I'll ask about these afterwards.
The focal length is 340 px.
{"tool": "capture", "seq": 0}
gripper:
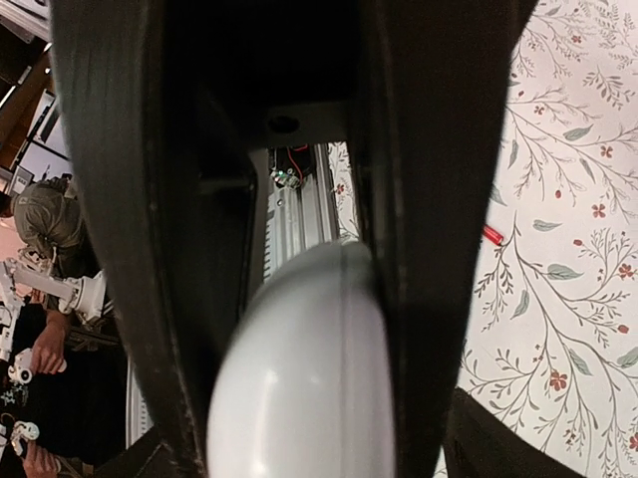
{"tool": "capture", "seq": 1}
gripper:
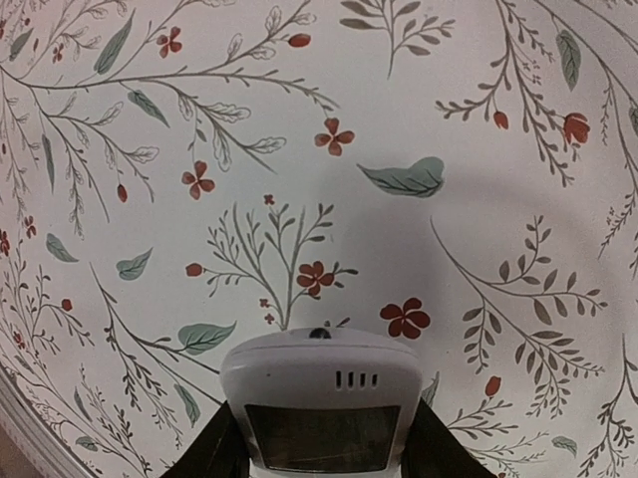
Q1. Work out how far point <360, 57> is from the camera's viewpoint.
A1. 0.105 m

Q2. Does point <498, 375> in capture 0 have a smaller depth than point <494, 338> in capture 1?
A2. nope

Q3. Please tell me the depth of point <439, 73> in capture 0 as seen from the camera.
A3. 0.030 m

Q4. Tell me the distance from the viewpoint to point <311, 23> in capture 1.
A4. 0.106 m

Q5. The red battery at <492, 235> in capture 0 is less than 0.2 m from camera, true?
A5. nope

